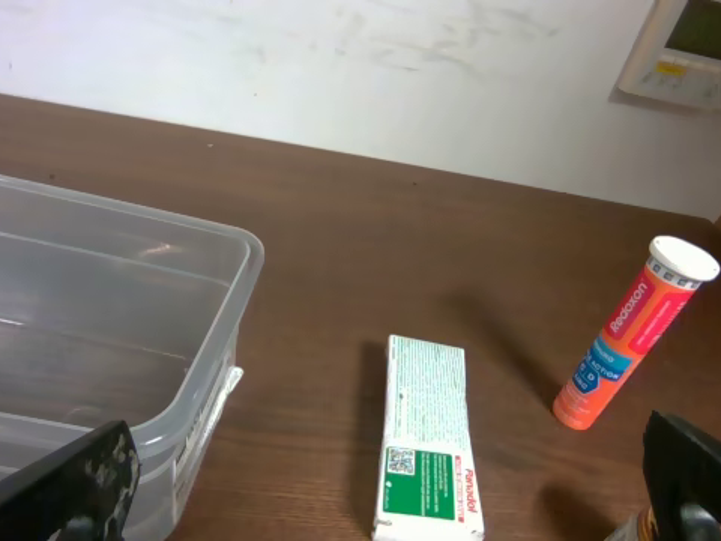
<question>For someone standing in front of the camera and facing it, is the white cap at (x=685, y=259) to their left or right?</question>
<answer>Left.</answer>
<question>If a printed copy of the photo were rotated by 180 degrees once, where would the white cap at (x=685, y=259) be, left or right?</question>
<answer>Left.</answer>
